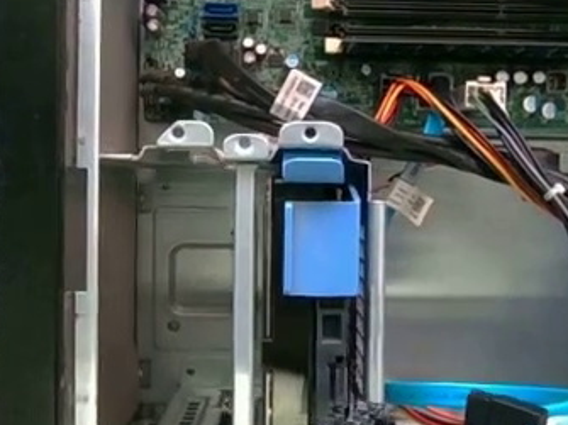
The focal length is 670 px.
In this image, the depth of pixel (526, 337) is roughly 35 cm.
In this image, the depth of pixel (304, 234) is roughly 19 cm.
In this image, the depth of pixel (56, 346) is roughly 17 cm.
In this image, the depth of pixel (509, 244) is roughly 34 cm.
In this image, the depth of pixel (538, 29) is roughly 32 cm.
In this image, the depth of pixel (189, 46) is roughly 29 cm.
